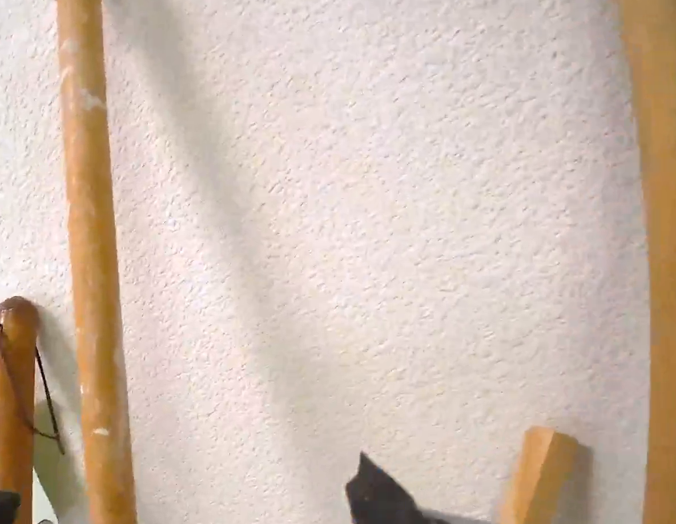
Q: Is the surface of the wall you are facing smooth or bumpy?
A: Bumpy and textured.
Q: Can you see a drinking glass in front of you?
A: No, there is no drinking glass in view.
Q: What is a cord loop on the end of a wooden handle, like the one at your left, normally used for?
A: It is normally used for hanging the handle up or for slipping around the wrist.
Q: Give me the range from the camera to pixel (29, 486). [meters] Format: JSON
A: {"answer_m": 0.331}
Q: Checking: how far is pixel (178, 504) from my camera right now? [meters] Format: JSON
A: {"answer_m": 0.390}
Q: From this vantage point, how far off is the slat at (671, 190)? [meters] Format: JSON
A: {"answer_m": 0.235}
